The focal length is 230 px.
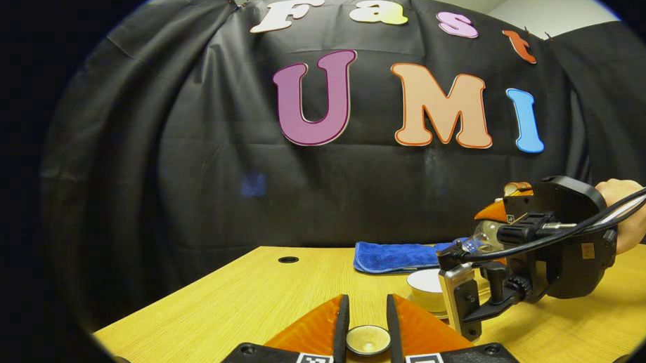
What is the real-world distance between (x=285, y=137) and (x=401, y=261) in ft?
1.649

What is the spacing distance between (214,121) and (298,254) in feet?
1.777

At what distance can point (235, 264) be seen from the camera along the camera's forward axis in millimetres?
486

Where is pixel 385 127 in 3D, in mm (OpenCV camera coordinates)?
(174, -180, 612)

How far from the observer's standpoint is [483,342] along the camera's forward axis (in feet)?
0.425

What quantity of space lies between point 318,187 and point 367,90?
36.2 cm

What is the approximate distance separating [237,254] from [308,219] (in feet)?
0.893

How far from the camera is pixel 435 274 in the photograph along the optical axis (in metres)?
0.249

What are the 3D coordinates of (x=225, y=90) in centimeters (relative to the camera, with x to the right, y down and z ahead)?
(-35.3, -35.8, 67.2)

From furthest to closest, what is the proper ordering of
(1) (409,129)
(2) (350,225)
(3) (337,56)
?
(2) (350,225) → (1) (409,129) → (3) (337,56)

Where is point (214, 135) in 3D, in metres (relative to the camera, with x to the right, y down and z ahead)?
(-0.355, -0.170, 0.658)

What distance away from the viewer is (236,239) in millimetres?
661

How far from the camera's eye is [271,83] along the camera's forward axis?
673 mm

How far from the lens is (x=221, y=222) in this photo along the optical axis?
0.652 meters

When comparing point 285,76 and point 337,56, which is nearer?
point 337,56

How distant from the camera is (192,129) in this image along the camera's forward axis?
62.4cm

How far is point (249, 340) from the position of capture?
0.184m

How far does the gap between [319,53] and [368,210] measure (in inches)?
24.20

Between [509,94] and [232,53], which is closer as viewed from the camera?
[509,94]

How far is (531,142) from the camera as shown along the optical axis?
535 millimetres

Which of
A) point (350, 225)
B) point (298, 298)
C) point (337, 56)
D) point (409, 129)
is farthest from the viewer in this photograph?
point (350, 225)

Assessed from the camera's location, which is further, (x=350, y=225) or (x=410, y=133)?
(x=350, y=225)

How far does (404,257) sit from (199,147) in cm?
67.5
